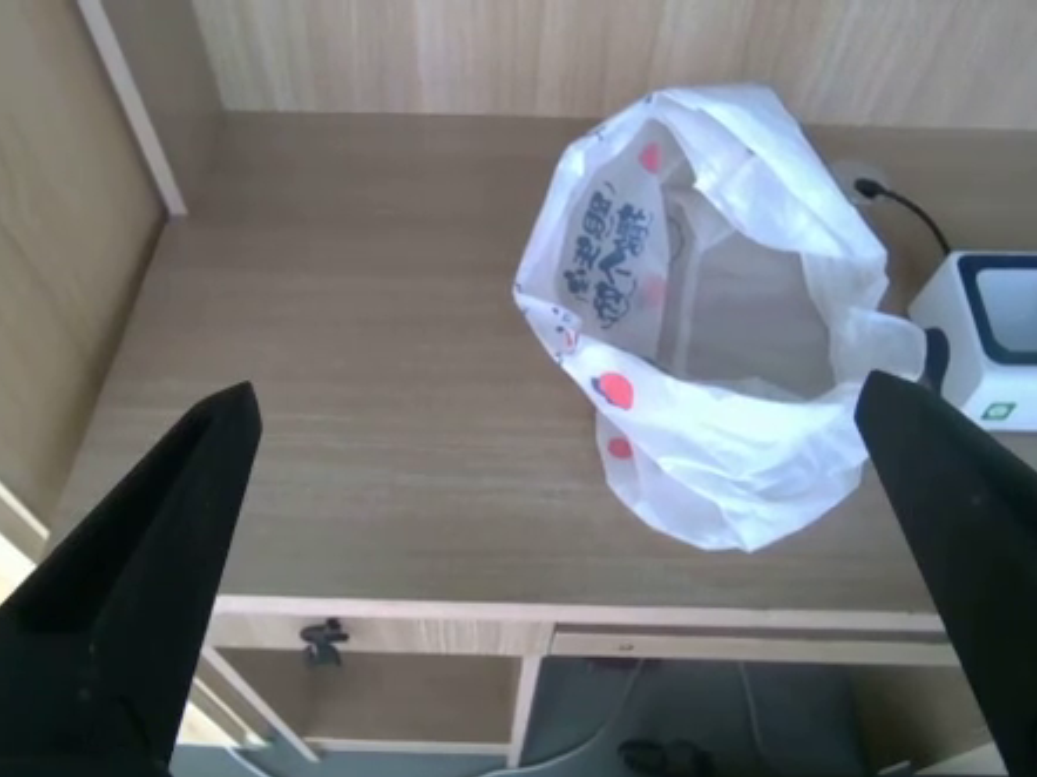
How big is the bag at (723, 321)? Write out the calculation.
Physical size ≈ 27.8 cm
Opposite edges: (618, 114), (822, 516)
Size in the image = √((822 - 618)² + (516 - 114)²) = 451 px
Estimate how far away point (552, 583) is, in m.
0.460
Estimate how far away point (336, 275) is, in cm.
60.2
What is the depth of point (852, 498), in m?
0.495
